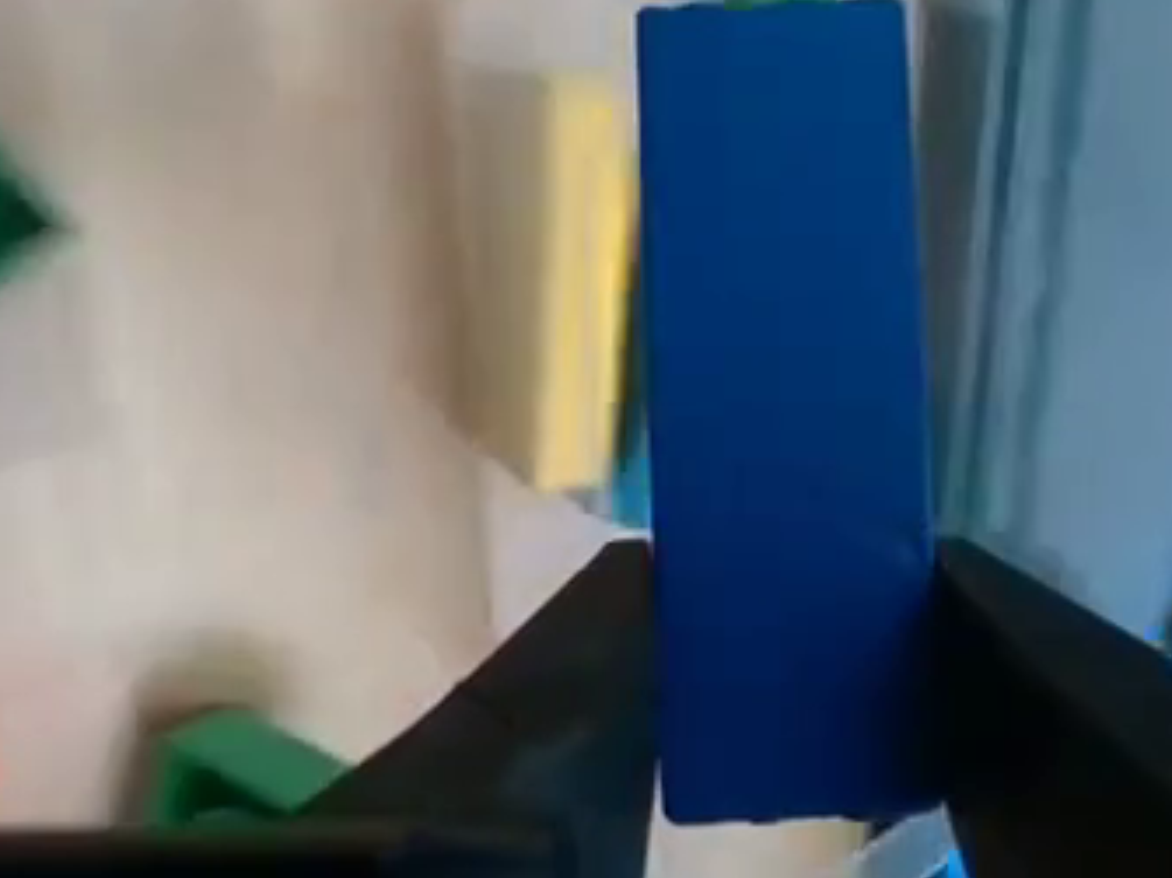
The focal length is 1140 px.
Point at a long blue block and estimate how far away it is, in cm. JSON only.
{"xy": [771, 344], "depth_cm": 9.5}
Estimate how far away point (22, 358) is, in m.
0.178
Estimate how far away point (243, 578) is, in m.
0.214
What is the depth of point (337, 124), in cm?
19.5
